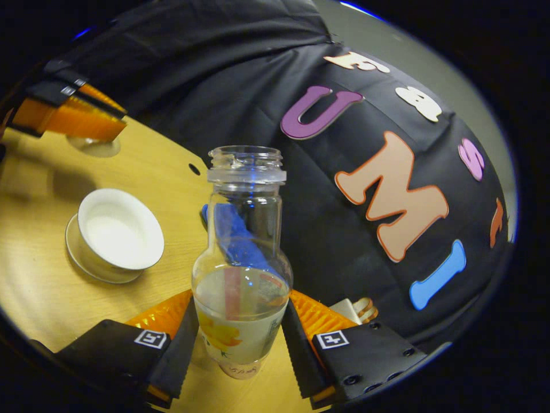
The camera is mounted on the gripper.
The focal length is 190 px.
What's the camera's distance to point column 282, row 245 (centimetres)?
Its depth is about 59.6 centimetres.
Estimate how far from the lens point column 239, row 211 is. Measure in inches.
Roughly 3.5 inches from the viewpoint.
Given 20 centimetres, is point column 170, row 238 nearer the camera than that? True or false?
false
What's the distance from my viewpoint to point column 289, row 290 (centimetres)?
Depth: 10.1 centimetres.
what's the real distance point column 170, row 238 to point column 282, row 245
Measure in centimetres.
approx 39.3 centimetres
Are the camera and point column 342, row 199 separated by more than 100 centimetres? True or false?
false
